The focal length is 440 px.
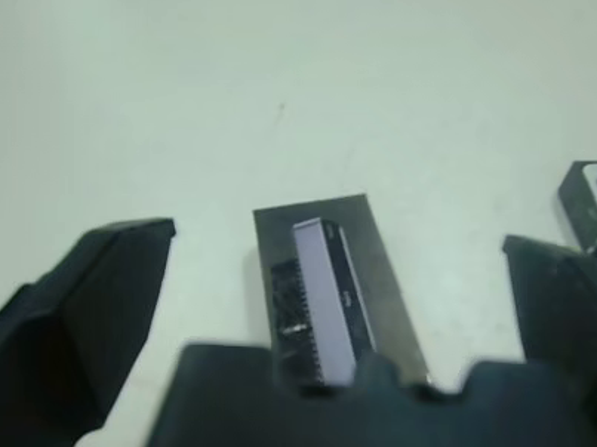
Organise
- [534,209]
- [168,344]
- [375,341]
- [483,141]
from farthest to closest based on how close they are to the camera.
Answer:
[483,141], [534,209], [168,344], [375,341]

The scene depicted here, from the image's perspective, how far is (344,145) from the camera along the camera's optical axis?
0.862 ft

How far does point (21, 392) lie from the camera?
69 mm

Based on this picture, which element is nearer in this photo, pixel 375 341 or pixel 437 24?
pixel 375 341

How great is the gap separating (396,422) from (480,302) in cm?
15.9

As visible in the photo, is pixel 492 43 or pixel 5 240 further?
pixel 492 43

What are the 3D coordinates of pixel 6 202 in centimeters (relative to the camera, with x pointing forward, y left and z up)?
(25.0, 15.4, 1.0)

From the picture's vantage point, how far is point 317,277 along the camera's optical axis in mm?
173

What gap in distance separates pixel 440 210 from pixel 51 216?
20.2 cm

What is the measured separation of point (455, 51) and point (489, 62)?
2.6 cm

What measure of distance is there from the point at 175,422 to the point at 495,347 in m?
0.16

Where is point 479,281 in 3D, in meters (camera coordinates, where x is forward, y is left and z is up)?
(0.195, -0.084, -0.027)

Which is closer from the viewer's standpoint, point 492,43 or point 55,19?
point 492,43

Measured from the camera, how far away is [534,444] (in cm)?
4.4

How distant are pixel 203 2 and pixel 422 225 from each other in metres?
0.28

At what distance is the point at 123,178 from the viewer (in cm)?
25.7

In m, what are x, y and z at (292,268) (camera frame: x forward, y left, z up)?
(0.178, 0.002, -0.018)

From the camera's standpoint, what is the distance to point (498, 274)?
19.7cm

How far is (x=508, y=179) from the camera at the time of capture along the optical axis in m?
0.24

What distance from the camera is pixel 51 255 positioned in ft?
0.73

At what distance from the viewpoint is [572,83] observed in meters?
0.29

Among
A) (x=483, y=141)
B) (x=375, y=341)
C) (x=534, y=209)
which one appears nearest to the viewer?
(x=375, y=341)

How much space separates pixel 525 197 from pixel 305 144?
12.7cm
